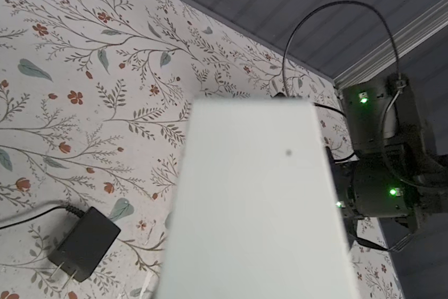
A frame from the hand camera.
[request] Check whether the width of the black power adapter @ [83, 243] is under 0.05 metres.
a: No
b: Yes
[reply] b
[request] Looking at this photo, what's the depth of the black power adapter @ [83, 243]?
a: 0.305 metres
b: 0.545 metres
[reply] a
